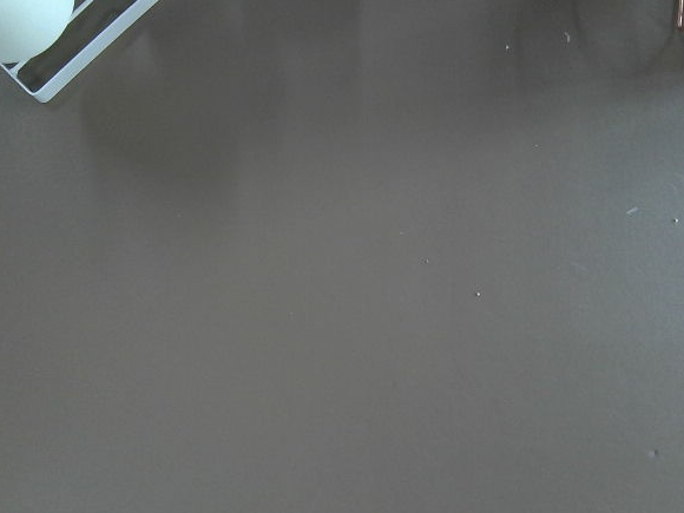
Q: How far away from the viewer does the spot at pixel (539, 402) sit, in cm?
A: 37.5
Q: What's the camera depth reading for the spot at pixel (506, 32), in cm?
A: 40.8
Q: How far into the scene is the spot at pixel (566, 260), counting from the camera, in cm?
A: 38.8
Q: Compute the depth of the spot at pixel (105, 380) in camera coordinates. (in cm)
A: 37.1
